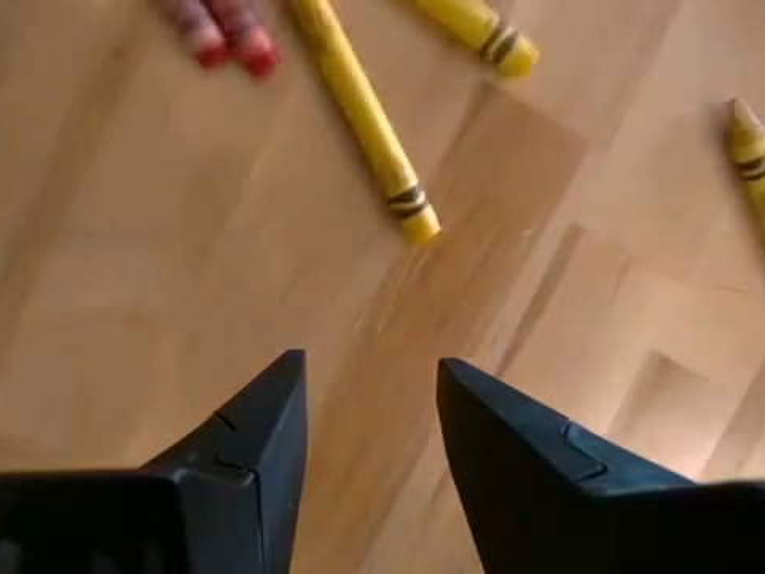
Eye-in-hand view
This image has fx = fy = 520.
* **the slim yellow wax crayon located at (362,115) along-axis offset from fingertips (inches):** 1.4
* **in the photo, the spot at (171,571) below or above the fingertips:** below
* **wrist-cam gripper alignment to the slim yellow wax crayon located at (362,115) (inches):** left: 0.2 / up: 2.0
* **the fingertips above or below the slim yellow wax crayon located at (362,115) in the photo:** below
